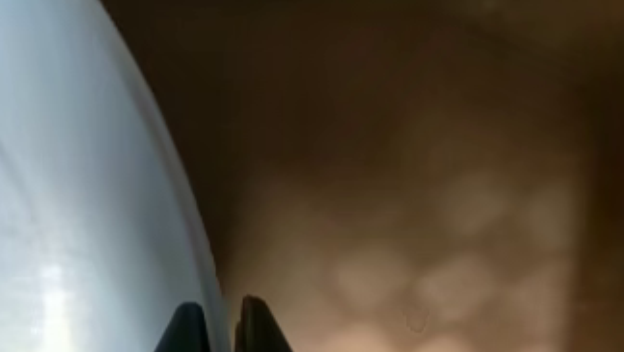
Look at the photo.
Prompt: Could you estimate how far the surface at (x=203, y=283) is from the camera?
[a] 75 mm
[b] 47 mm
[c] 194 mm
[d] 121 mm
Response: d

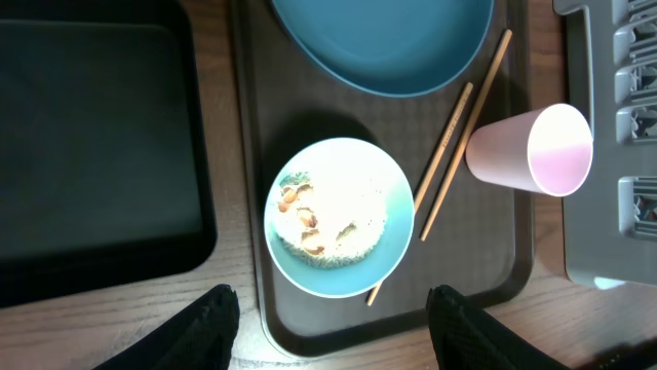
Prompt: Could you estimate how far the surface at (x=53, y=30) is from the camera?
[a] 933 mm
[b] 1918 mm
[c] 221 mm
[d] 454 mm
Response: c

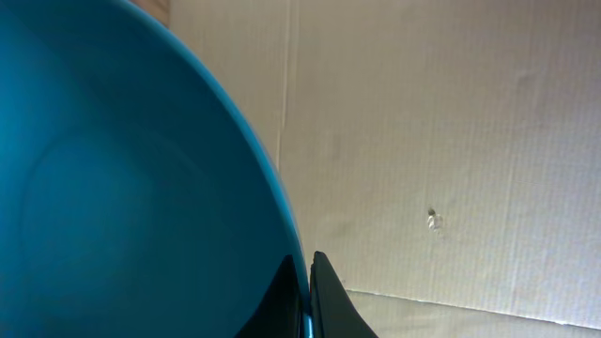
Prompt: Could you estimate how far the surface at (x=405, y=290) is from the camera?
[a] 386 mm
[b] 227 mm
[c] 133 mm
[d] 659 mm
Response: a

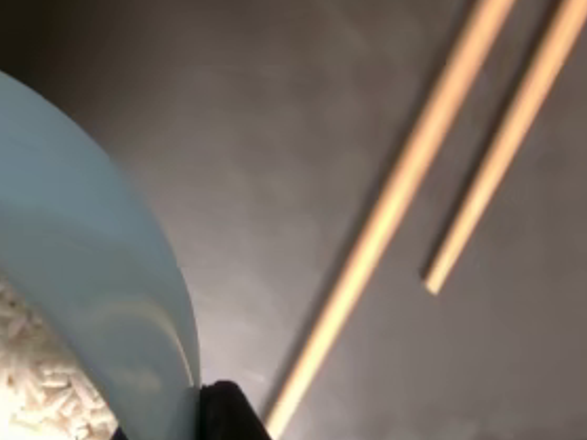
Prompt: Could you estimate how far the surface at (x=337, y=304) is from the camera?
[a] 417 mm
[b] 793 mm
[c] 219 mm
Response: c

